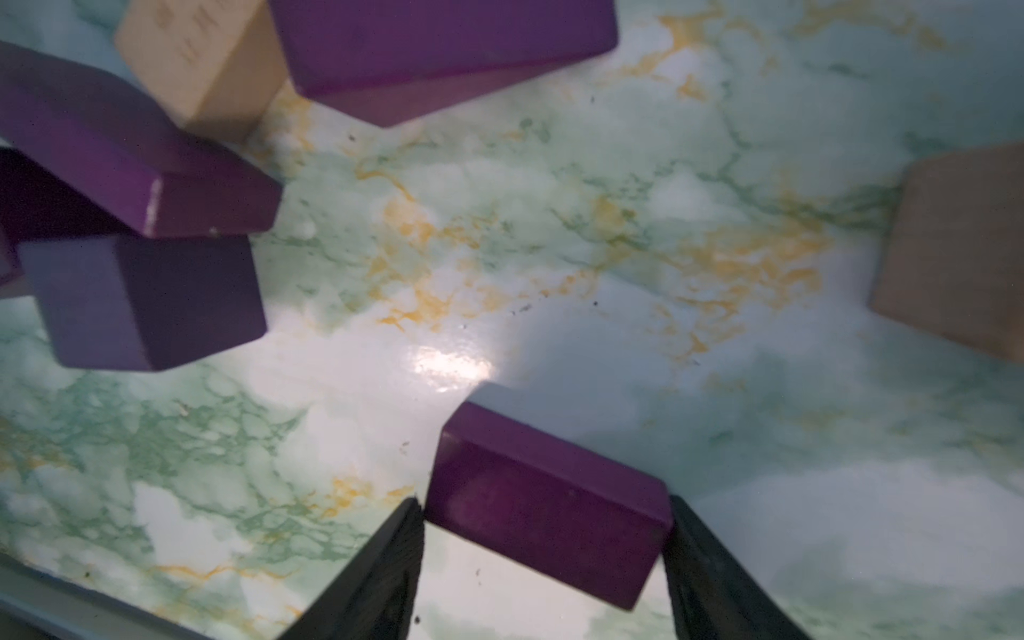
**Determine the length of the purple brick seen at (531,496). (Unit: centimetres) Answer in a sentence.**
It measures roughly 5.8 cm.

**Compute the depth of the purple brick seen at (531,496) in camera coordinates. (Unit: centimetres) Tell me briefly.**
About 8.8 cm from the camera.

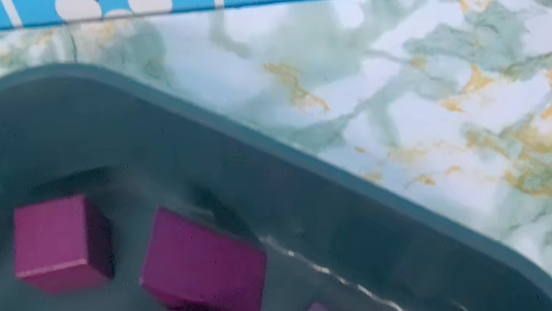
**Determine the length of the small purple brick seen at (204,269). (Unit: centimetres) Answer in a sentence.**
It measures roughly 5.2 cm.

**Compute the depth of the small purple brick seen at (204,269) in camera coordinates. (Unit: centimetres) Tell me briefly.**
About 19.8 cm from the camera.

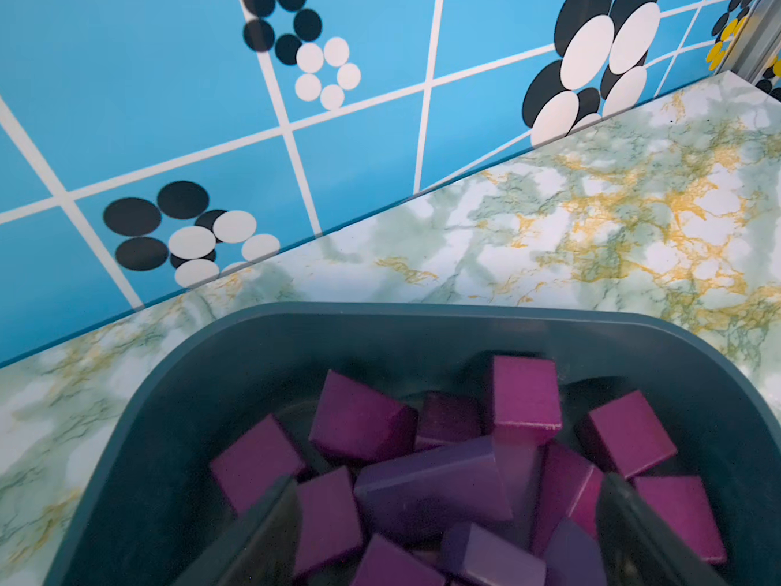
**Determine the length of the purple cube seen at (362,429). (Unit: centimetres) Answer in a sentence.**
It measures roughly 4.8 cm.

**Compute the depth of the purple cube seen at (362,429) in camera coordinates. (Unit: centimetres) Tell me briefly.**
About 17.1 cm from the camera.

